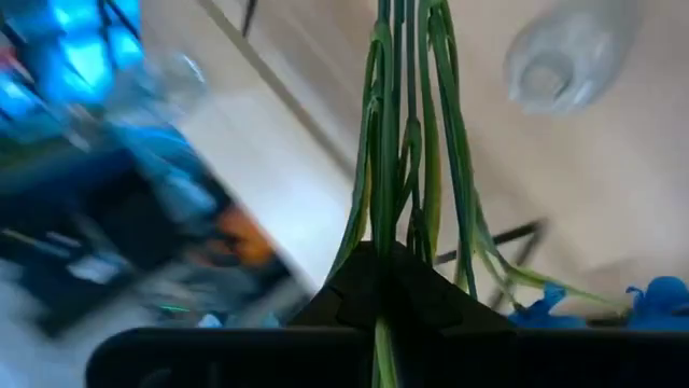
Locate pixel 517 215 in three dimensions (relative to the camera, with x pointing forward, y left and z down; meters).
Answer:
(0.354, -0.173, 0.018)

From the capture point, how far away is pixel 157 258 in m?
1.791

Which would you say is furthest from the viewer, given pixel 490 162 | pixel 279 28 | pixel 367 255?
pixel 279 28

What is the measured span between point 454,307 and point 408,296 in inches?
0.42

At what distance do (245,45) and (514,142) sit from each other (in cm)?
24.4

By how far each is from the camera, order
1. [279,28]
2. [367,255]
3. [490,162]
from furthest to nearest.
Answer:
[279,28] > [490,162] > [367,255]

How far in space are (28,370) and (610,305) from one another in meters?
1.979

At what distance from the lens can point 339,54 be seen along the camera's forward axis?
0.393 meters

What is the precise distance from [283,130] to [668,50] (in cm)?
26.4

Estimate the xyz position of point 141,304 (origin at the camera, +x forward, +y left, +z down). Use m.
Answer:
(1.705, 1.015, 0.527)

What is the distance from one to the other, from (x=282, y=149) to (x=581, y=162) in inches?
9.84

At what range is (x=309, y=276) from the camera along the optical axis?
0.394 m

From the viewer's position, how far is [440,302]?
67mm

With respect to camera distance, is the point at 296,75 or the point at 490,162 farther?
the point at 296,75

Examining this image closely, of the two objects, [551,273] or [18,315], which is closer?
[551,273]

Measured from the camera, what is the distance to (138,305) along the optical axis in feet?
5.557

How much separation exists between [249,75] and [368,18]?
149 millimetres

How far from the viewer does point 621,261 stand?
31.0 centimetres

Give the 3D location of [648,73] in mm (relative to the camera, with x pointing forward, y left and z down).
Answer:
(231, -202, -83)

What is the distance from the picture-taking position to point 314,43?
1.341ft

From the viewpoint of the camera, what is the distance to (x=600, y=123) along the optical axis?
26.4 cm

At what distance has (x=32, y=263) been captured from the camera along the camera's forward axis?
148.0 cm
